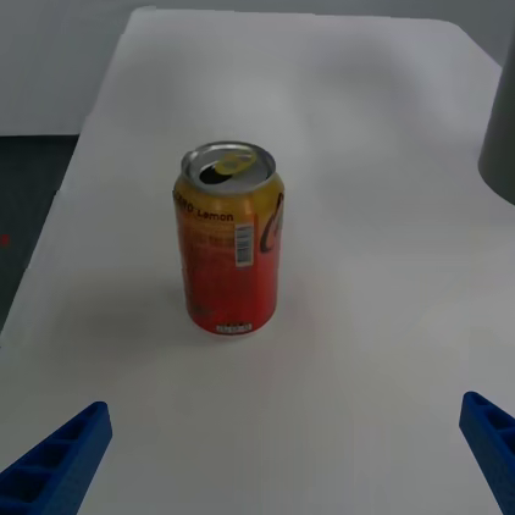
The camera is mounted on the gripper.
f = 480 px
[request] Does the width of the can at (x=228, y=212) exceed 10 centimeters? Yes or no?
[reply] No.
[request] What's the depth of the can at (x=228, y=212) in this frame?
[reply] It's roughly 261 millimeters from the lens.
